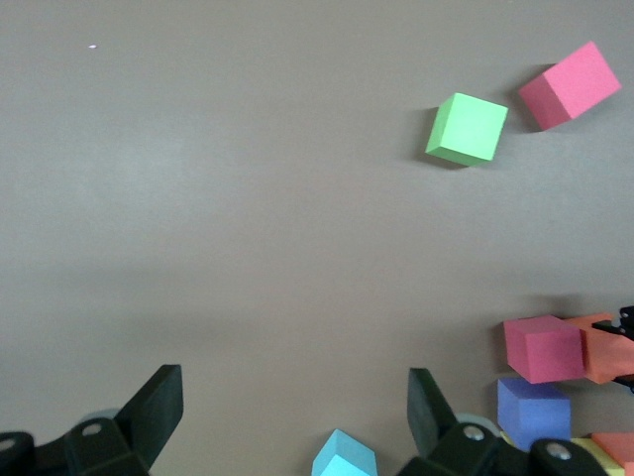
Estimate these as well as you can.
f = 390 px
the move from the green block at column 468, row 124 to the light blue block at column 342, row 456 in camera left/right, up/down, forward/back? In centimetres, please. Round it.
left: 14 cm, down: 39 cm, forward: 4 cm

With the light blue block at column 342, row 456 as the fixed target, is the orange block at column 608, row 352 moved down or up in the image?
down

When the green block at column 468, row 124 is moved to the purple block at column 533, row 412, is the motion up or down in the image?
down

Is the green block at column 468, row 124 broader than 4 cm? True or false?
true

